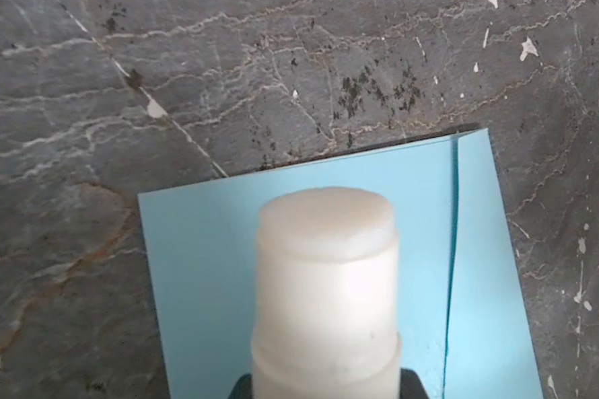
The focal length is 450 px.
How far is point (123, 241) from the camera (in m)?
0.098
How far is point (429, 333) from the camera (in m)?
0.126
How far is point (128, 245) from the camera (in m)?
0.098
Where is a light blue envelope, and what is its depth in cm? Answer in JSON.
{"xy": [465, 330], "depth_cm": 13.2}
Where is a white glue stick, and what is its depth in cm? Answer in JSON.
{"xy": [326, 338], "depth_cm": 6.3}
